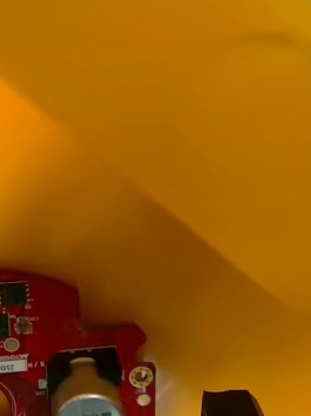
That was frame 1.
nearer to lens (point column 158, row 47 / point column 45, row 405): point column 158, row 47
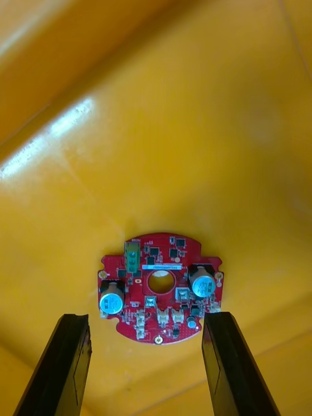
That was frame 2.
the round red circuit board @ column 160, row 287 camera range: 0.189 metres
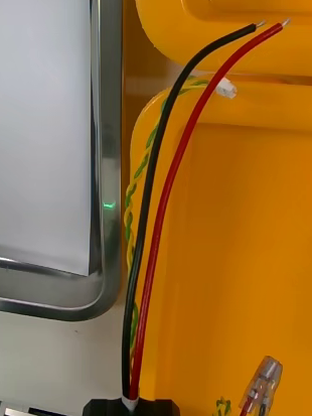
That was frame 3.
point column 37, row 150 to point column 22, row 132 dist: 0.013 metres
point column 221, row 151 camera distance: 0.214 metres
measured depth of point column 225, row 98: 0.139 metres
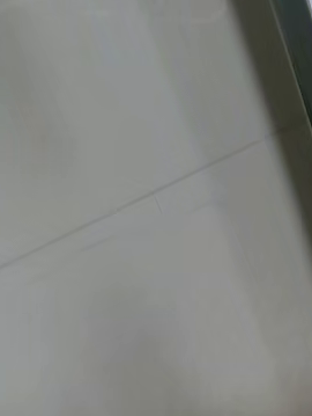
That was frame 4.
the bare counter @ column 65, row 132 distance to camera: 0.189 metres
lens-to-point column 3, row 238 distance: 0.195 metres
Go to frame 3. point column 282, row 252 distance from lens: 0.232 metres
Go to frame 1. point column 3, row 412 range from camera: 0.112 metres
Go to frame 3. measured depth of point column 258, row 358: 0.266 metres
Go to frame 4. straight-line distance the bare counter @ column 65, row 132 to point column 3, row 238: 0.053 metres
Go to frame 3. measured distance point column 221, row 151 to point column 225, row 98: 0.076 metres
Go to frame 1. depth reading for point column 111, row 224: 0.106 metres
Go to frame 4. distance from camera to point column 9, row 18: 0.180 metres
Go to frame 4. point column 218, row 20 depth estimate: 0.189 metres
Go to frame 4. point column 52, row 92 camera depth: 0.186 metres
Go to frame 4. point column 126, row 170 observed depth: 0.195 metres
